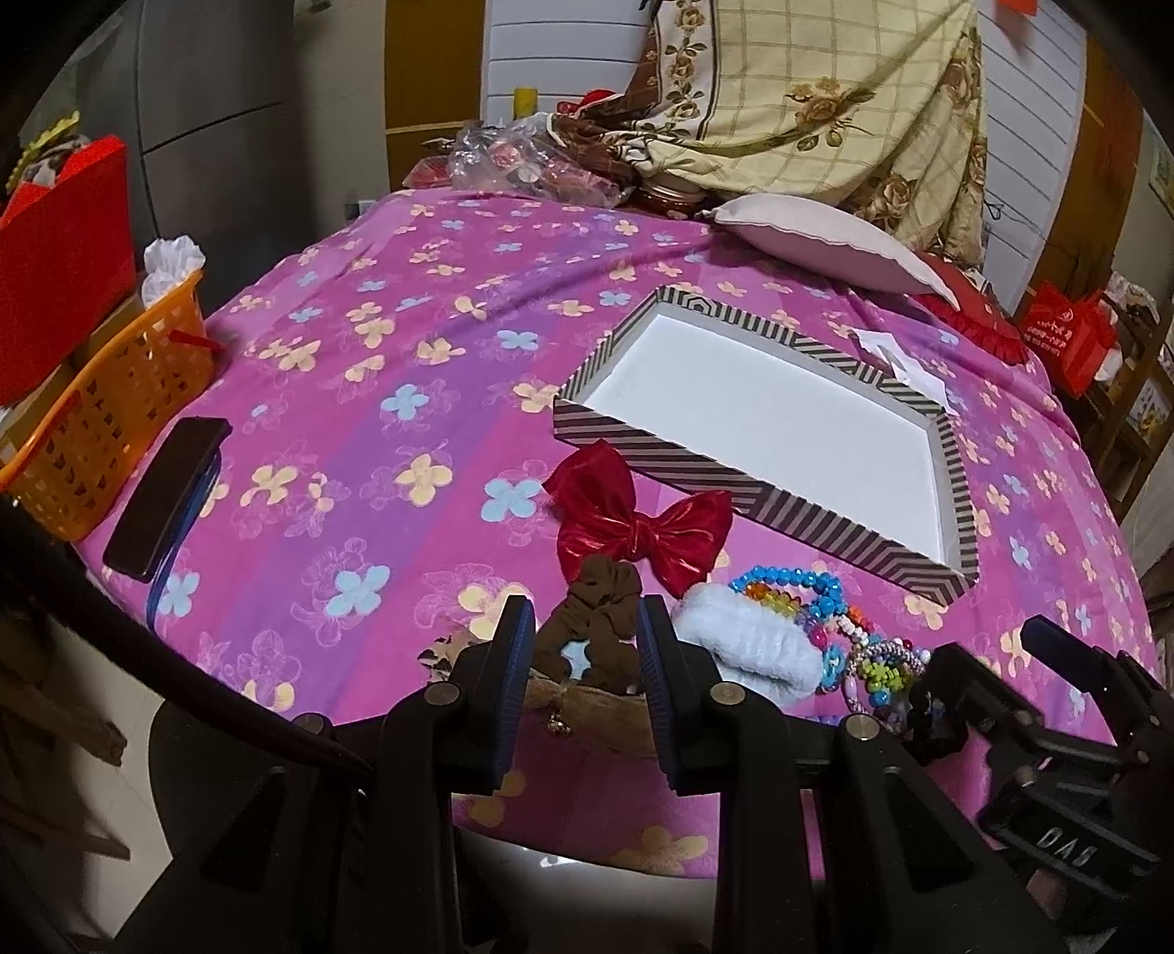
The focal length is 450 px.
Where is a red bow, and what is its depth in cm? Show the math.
Position in the image: (593, 488)
Edge pixels: (549, 495), (714, 563)
Span in pixels = √((714 - 549)² + (563 - 495)²) = 178 px
Actual span ≈ 10.4 cm
Depth = focal length × actual span / span in pixels = 450 × 10.4 / 178 = 26.3 cm
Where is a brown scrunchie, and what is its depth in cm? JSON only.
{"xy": [601, 604], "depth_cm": 22.4}
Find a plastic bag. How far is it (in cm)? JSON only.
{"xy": [519, 157], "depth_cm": 81.0}
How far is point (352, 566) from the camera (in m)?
0.243
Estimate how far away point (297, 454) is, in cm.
29.3
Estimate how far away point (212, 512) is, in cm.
25.2
